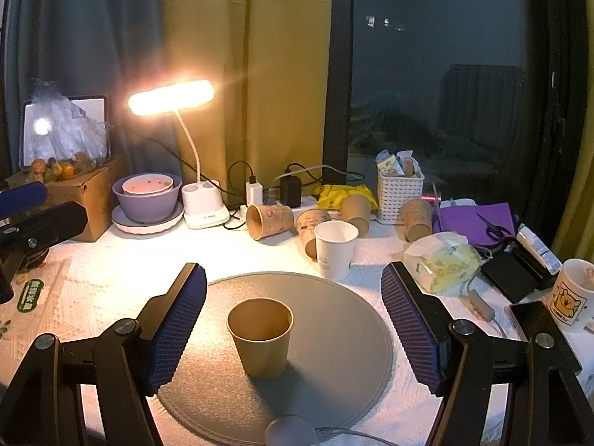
(1) Measure how far the white paper cup at (334, 237) and the lamp at (203, 208) are from each other.
[a] 201 mm [b] 329 mm
Solution: b
(2) Determine the length of the brown paper cup at (266, 221).
[a] 99 mm [b] 176 mm
Solution: a
(3) Give the true size of the white paper cup at (334, 237) along its longest axis.
[a] 37 mm [b] 61 mm [c] 164 mm [d] 100 mm
Solution: d
(4) To pick up the white paper cup at (334, 237), how wide is it across?
[a] 59 mm [b] 30 mm [c] 16 mm [d] 8 mm
Solution: a
